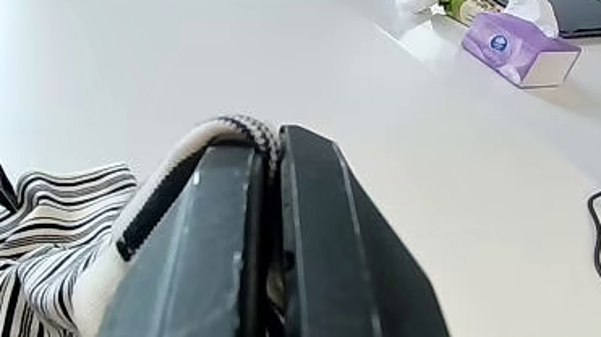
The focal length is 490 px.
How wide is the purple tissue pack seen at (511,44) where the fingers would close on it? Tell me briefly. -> The width across the purple tissue pack seen at (511,44) works out to 8.0 cm.
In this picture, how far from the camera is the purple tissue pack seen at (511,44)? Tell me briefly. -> The camera is separated from the purple tissue pack seen at (511,44) by 69.6 cm.
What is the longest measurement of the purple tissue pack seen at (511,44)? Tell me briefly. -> The actual length of the purple tissue pack seen at (511,44) is close to 15.1 cm.
